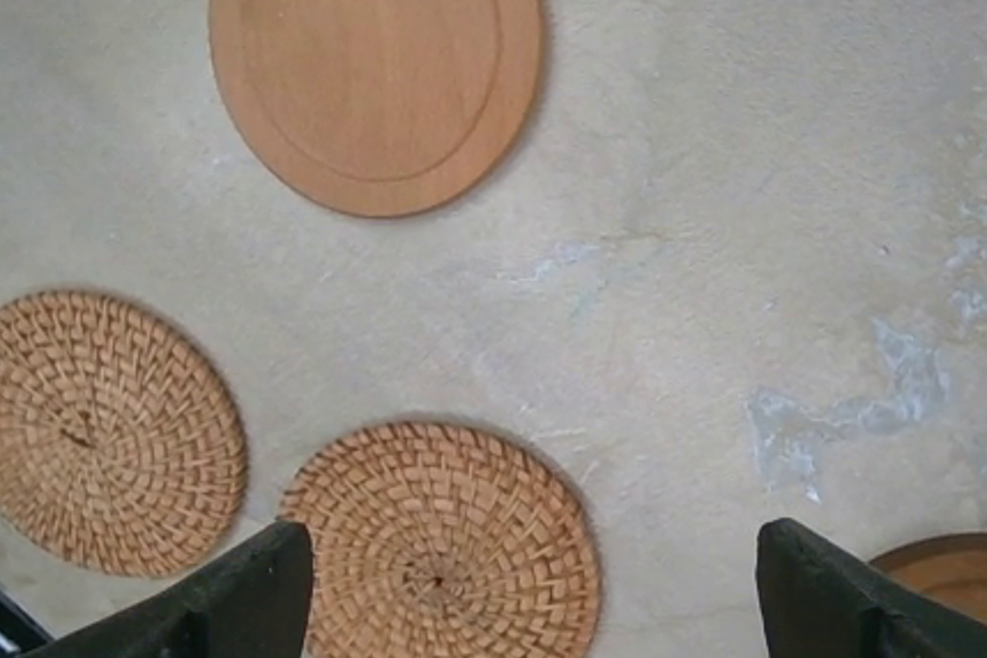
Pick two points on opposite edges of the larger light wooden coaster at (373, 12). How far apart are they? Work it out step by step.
Physical span: about 9.0 cm
Opposite edges: (212, 46), (541, 46)
Span in the image = 541 - 212 = 329 px
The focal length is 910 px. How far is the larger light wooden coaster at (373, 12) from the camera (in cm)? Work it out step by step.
Depth = focal length * physical span / span in the image = 910 * 9.0 / 329 = 24.9 cm
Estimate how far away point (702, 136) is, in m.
0.235
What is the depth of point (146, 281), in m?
0.273
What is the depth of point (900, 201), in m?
0.232
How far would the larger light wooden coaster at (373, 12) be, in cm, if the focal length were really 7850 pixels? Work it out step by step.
Depth = focal length * physical span / span in the image = 7850 * 9.0 / 329 = 214.7 cm
